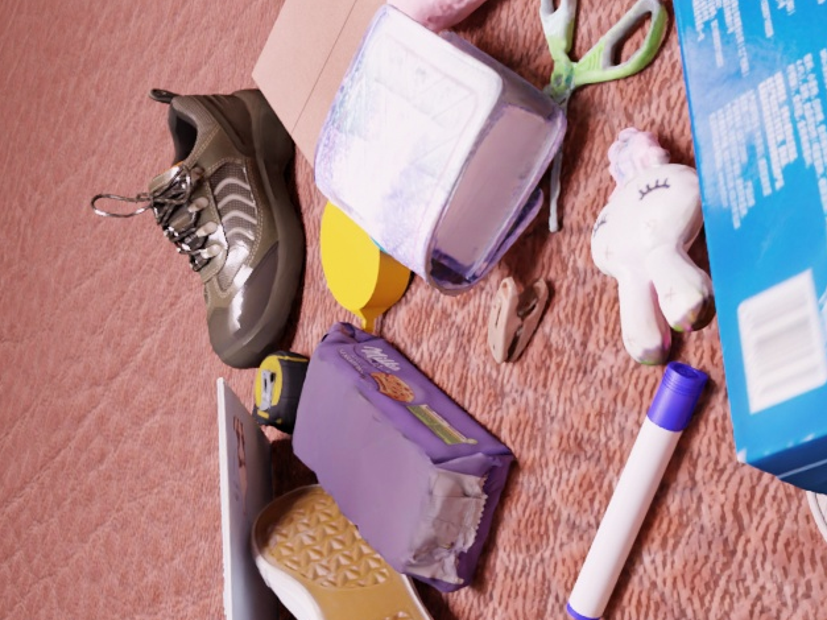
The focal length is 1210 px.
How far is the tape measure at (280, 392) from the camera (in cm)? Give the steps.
Edge pixels: (286, 351), (269, 426)
Real size ≈ 5.9 cm
Size in the image = sqrt((286 - 269)^2 + (426 - 351)^2) = 77 px
Distance = focal length * real size / size in the image = 1210 * 5.9 / 77 = 92.7 cm
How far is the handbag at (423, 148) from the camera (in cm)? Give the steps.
Edge pixels: (336, 90), (532, 216)
Real size ≈ 13.7 cm
Size in the image = sqrt((532 - 336)^2 + (216 - 90)^2) = 233 px
Distance = focal length * real size / size in the image = 1210 * 13.7 / 233 = 71.1 cm
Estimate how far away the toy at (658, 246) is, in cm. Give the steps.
Edge pixels: (632, 127), (663, 363)
Real size ≈ 11.6 cm
Size in the image = sqrt((663 - 632)^2 + (363 - 127)^2) = 238 px
Distance = focal length * real size / size in the image = 1210 * 11.6 / 238 = 59.0 cm
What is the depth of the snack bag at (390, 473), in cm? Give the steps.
Edge pixels: (306, 373), (487, 537)
Real size ≈ 15.3 cm
Size in the image = sqrt((487 - 306)^2 + (537 - 373)^2) = 244 px
Distance = focal length * real size / size in the image = 1210 * 15.3 / 244 = 75.9 cm
